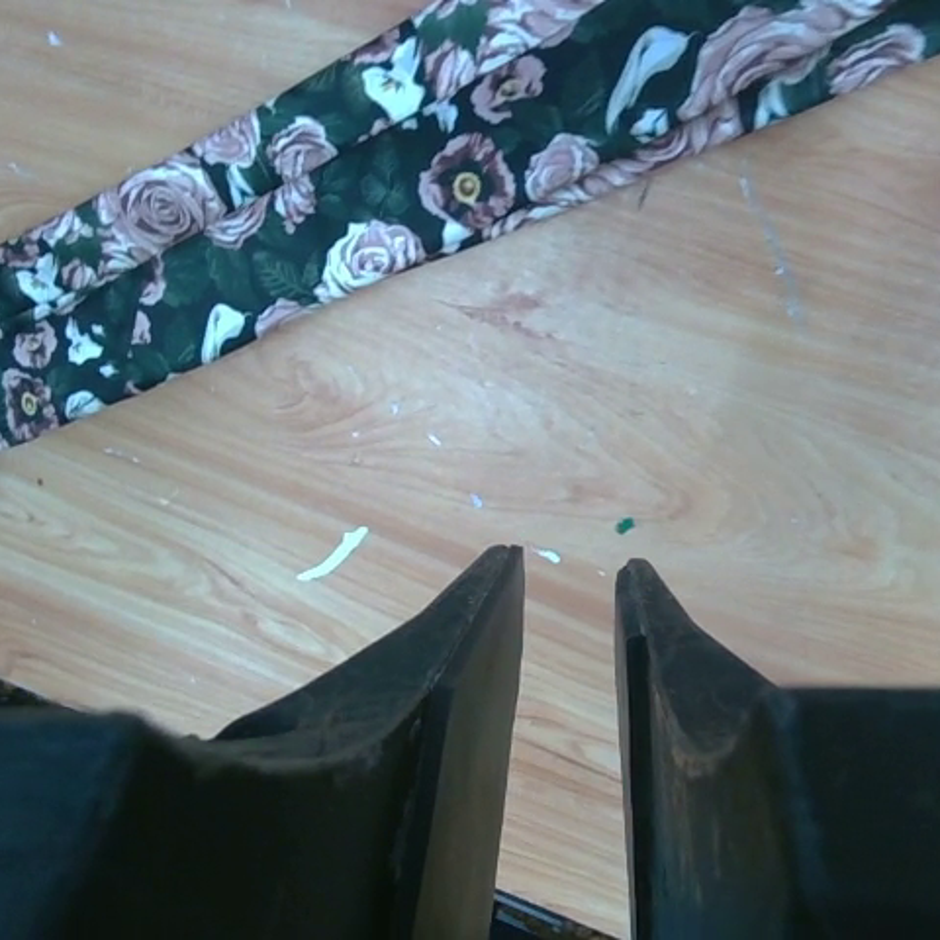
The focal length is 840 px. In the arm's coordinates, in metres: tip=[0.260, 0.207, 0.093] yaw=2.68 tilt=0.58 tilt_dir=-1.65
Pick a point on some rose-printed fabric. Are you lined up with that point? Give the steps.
Rose-printed fabric: pixel (512, 106)
Going straight down, the gripper lands at: (651, 433)
Gap right in the picture ≈ -0.031 m
Gap up in the picture ≈ 0.081 m
Picture right, in the arm's axes = (cos(yaw), sin(yaw)) = (cos(2.68), sin(2.68)) = (-0.895, 0.445)
Picture up, in the arm's axes = (-sin(yaw), cos(yaw)) = (-0.445, -0.895)
Move = gap right × picture right + gap up × picture up = -0.031 × (-0.895, 0.445) + 0.081 × (-0.445, -0.895) = (-0.008, -0.086) m
New position = tip + move = (0.260, 0.207) + (-0.008, -0.086) = (0.252, 0.121) m
Length of the move = √((-0.008)² + (-0.086)²) = 0.086 m
Lined up (within 0.02 m)? 0.086 ≥ 0.02, so no
